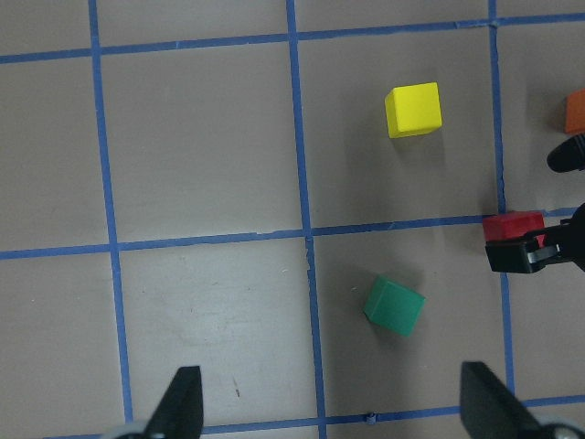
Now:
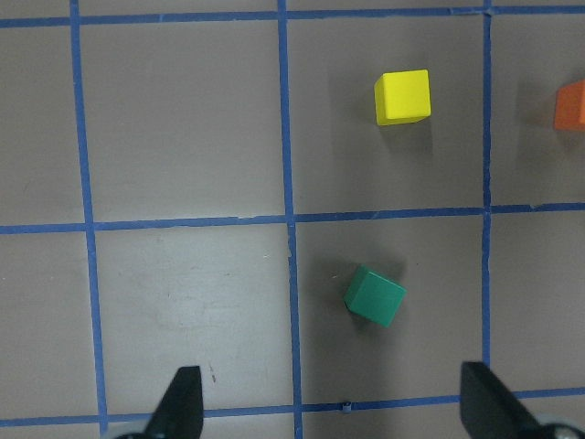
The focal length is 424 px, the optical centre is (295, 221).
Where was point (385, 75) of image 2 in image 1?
[395, 89]
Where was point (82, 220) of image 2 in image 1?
[107, 241]
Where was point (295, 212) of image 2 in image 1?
[312, 226]
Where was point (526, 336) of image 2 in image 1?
[548, 342]
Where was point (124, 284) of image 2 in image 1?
[148, 302]
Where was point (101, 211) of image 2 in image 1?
[125, 232]
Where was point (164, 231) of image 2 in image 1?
[186, 249]
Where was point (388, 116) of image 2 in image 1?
[400, 129]
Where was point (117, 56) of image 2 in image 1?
[137, 83]
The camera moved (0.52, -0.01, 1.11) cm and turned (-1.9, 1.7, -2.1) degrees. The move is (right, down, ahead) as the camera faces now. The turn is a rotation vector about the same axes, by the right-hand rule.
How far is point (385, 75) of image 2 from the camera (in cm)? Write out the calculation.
Same point in image 1: (395, 89)
Lens distortion: small
With the camera's turn undone = (395, 89) rotated by (1.9, -1.7, 2.1) degrees = (388, 78)
Parallax in x = 388 - 385 = 3 px, too small to triangulate
Estimated depth ≈ 45.6 cm
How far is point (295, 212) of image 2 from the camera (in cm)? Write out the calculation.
Same point in image 1: (312, 226)
Lens distortion: small
With the camera's turn undone = (312, 226) rotated by (1.9, -1.7, 2.1) degrees = (299, 212)
Parallax in x = 299 - 295 = 4 px, too small to triangulate
Estimated depth ≈ 51.1 cm
